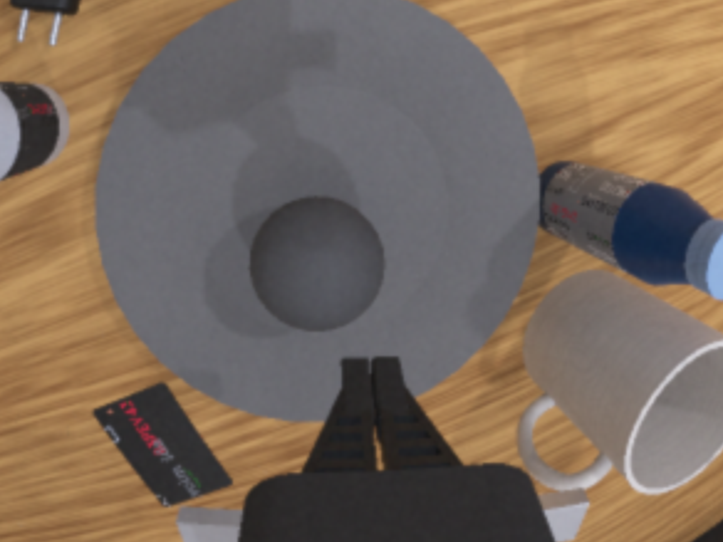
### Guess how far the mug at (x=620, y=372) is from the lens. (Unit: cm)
23.5 centimeters.

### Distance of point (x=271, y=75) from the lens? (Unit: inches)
9.5 inches.

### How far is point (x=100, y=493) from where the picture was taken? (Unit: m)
0.306 meters.

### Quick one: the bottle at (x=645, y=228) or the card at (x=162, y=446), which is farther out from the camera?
The card.

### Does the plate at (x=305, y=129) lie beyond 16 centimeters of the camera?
Yes.

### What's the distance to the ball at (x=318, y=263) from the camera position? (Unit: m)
0.215 meters.

